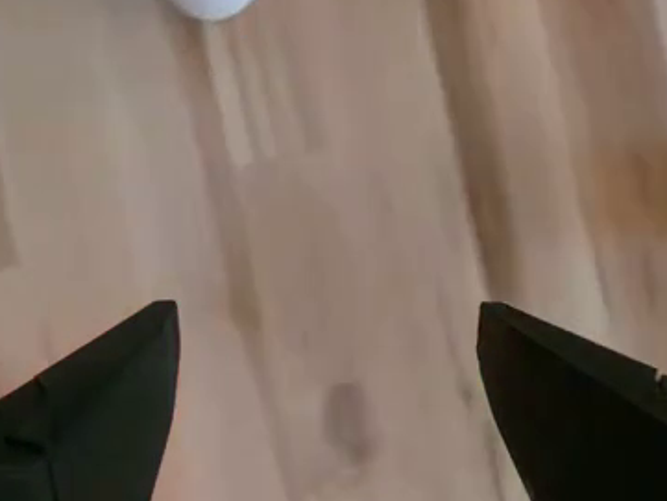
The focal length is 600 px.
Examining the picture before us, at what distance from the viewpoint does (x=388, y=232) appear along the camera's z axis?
0.242 metres

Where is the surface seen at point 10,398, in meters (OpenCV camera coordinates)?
(-0.038, 0.017, 0.068)

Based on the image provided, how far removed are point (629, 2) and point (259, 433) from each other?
22.4cm

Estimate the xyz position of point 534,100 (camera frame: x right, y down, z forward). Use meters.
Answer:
(0.079, -0.059, 0.241)

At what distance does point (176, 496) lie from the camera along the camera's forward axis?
0.244 m

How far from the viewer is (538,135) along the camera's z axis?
0.795ft

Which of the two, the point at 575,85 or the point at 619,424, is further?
the point at 575,85

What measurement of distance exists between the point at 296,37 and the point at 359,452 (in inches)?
6.58

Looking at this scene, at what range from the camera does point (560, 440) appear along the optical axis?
0.085 m

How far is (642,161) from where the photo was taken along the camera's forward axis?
0.803 ft

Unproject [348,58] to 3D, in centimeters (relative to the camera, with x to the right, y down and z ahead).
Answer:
(0.6, -7.6, 23.7)

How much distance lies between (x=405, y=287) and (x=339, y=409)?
0.182 feet

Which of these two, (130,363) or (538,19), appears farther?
(538,19)

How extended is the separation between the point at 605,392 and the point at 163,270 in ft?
0.629

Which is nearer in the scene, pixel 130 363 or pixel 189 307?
pixel 130 363

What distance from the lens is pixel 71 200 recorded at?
0.770 feet

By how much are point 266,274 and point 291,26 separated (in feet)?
0.325

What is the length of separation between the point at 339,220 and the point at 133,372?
166 mm

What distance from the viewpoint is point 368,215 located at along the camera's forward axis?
24.1cm

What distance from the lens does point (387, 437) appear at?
0.247 meters

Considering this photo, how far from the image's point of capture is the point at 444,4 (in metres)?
0.237
